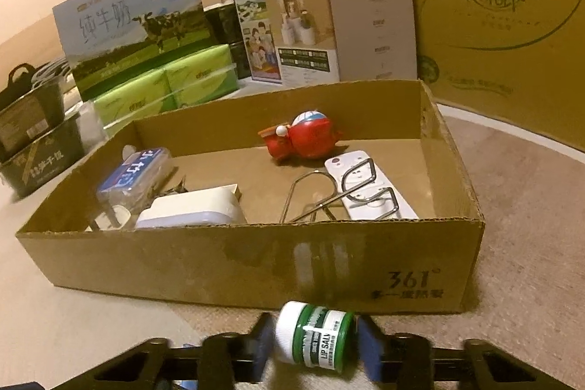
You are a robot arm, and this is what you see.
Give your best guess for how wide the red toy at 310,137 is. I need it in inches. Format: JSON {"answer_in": 1.5}
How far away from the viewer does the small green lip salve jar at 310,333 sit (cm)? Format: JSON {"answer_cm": 12.8}
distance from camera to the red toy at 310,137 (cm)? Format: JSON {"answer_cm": 27.9}
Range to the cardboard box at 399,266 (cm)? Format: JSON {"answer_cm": 14.7}
